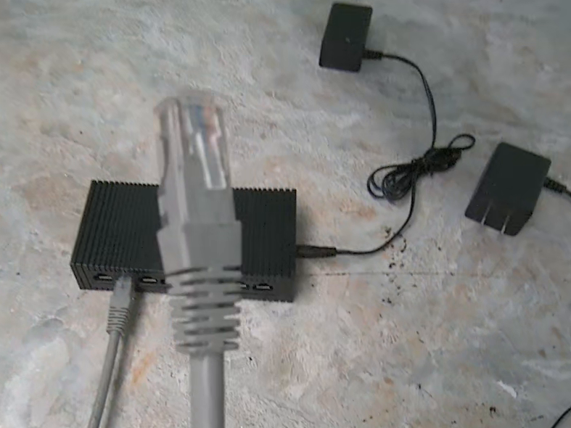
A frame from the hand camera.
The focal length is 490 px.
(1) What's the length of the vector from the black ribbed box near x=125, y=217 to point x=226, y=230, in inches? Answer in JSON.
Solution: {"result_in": 10}
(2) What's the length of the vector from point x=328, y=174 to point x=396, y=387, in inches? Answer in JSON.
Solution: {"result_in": 6}
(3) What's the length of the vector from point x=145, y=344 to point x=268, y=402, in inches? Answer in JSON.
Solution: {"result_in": 3}
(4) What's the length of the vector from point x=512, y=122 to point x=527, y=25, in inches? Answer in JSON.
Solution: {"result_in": 5}
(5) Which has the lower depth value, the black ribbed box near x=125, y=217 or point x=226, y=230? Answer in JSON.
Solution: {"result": "point x=226, y=230"}
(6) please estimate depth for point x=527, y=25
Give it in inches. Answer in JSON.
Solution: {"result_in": 20}
